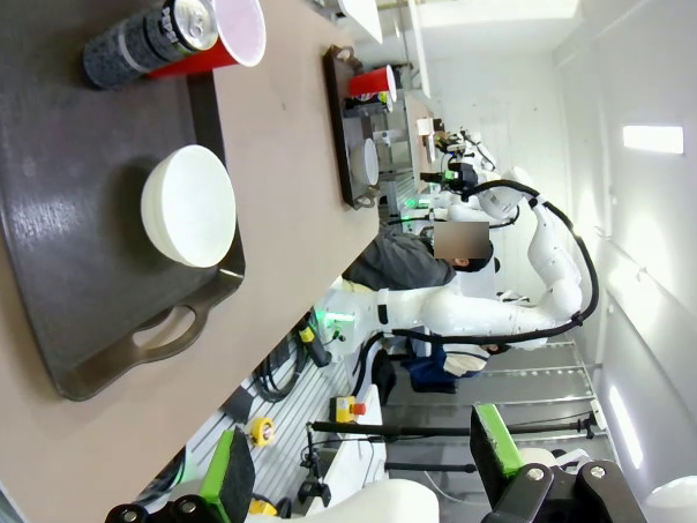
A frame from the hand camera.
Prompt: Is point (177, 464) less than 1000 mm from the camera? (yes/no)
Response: yes

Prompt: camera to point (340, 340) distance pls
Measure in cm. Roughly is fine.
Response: 118 cm

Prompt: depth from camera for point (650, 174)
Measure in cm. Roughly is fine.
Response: 267 cm

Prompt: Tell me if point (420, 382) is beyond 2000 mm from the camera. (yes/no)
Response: yes

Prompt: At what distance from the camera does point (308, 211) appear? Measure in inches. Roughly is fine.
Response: 30 in

